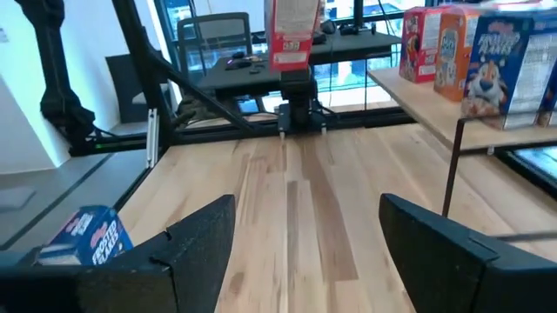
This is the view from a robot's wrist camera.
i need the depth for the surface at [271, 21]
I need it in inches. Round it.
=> 11 in
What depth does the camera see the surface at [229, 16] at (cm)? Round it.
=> 162 cm
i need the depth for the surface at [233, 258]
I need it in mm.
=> 398 mm
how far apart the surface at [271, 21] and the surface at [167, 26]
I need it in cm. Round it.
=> 355 cm
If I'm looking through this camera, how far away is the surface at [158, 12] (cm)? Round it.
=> 321 cm
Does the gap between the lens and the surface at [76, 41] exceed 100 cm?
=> yes
